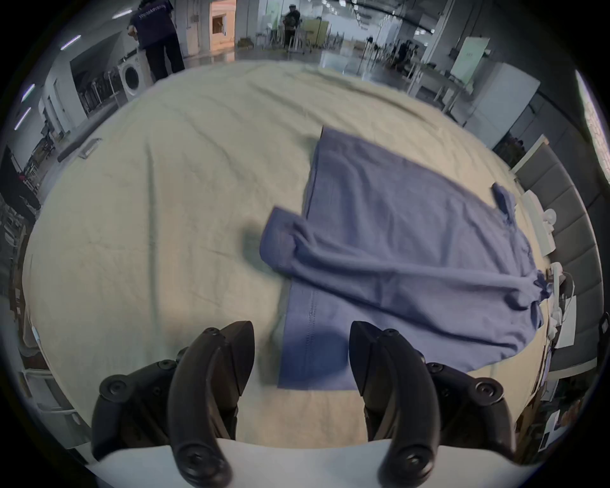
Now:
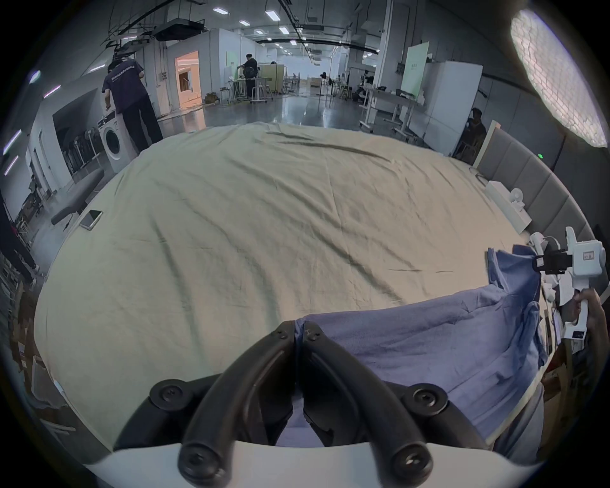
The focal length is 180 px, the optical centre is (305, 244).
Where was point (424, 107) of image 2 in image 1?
[471, 97]
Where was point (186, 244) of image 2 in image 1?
[175, 166]
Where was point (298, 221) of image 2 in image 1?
[326, 156]
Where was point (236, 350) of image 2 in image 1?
[203, 317]
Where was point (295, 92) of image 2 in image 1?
[336, 50]
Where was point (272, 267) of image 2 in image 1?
[279, 205]
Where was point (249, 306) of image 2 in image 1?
[234, 255]
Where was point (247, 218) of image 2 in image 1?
[258, 141]
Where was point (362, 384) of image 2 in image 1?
on the gripper
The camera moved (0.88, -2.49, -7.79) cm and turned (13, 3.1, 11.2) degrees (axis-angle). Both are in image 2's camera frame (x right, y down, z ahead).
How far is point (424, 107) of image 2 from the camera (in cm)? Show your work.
Match in image 1: (471, 97)
Lens distortion: too large to triangulate
Depth by eye: about 234.1 cm
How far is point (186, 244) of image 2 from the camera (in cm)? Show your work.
Match in image 1: (175, 166)
Lens distortion: too large to triangulate
Depth by eye: about 26.2 cm
